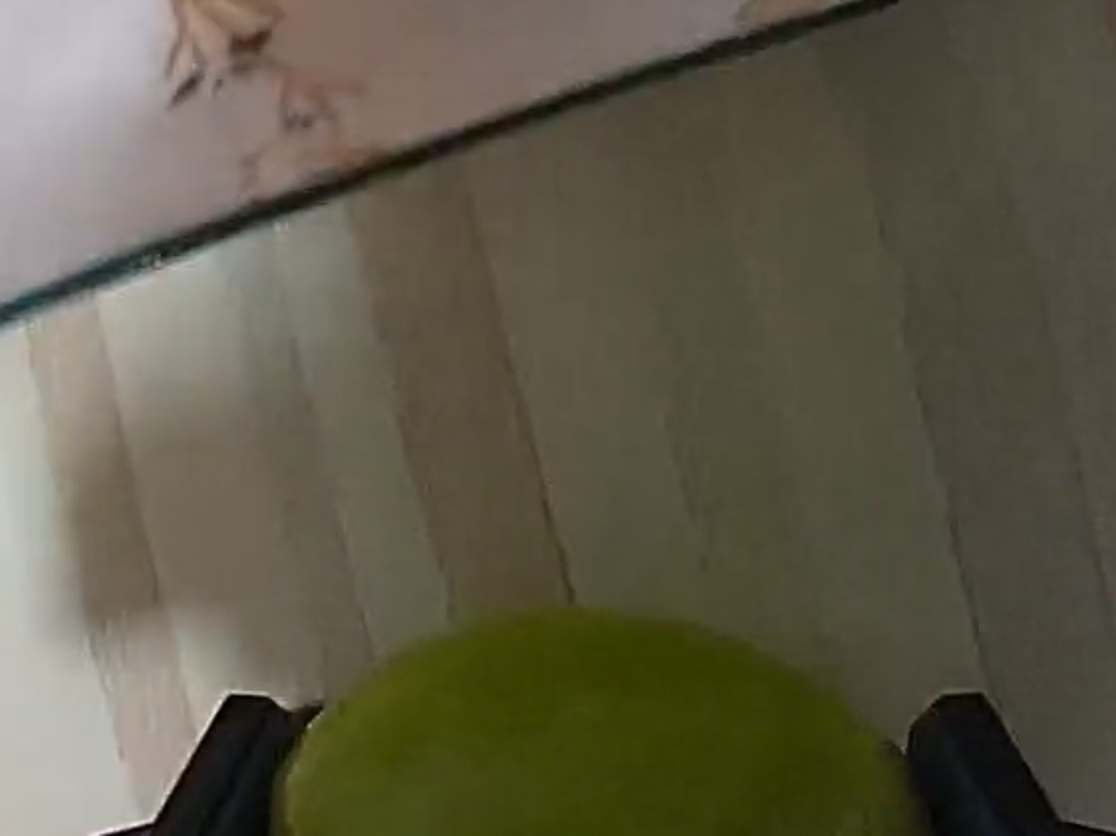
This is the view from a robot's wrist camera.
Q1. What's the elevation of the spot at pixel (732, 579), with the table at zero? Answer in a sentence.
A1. It's 0 millimeters up.

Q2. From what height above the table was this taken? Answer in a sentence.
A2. It's 136 millimeters up.

